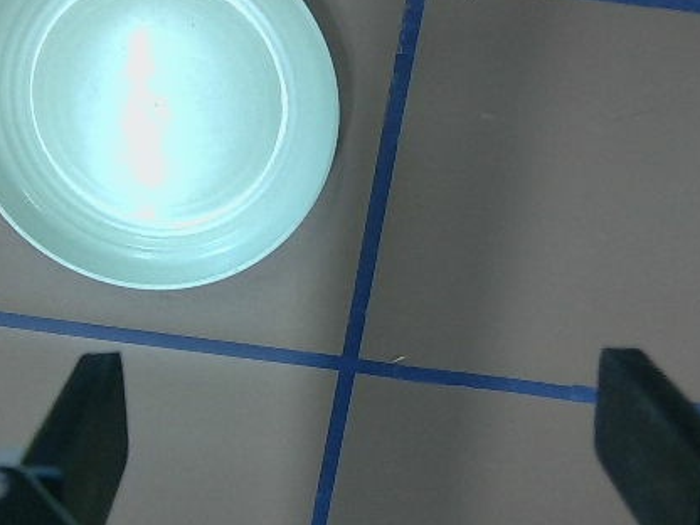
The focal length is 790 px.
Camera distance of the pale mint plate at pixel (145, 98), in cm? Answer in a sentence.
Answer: Its depth is about 42.0cm.
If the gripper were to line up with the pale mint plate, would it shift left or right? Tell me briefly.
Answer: Left, that's it.
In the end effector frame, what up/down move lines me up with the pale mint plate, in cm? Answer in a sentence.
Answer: Go 2.5cm up.
